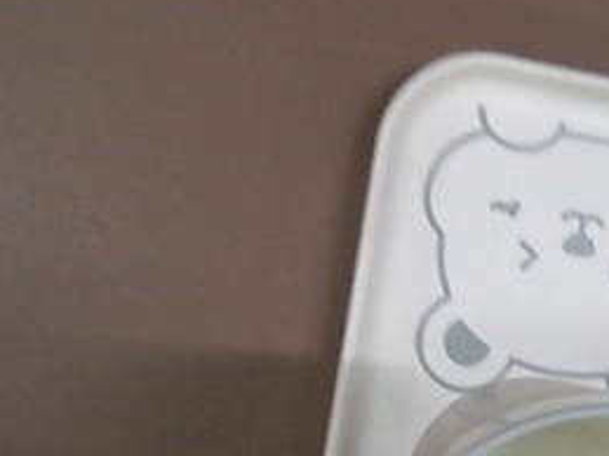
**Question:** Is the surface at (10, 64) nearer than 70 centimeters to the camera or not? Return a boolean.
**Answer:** True

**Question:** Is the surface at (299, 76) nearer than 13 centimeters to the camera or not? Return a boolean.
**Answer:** False

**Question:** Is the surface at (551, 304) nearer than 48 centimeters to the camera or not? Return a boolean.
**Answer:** True

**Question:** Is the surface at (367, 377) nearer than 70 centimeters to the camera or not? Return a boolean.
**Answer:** True

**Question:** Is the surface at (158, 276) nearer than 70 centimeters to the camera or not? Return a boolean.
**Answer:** True

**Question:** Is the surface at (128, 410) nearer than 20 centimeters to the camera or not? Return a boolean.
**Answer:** False

